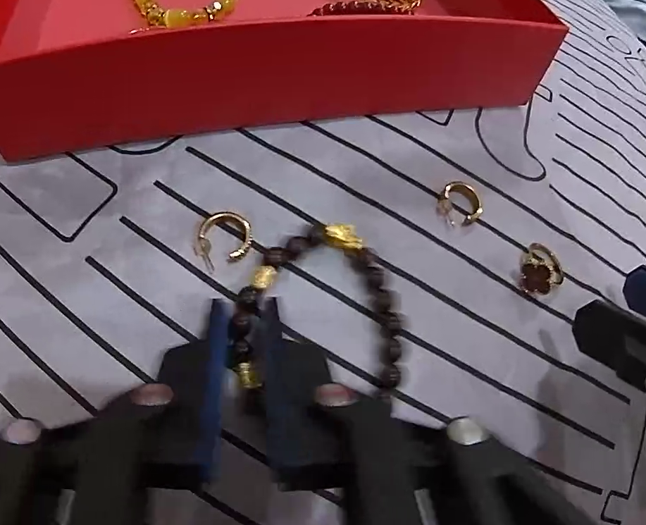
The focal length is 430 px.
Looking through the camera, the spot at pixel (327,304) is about 5 inches away.
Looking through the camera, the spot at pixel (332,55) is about 5 inches away.
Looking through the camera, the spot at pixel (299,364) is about 4 inches away.
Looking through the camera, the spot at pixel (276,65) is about 5 inches away.
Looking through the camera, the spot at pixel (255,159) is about 6 inches away.
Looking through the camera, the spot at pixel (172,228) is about 5 inches away.
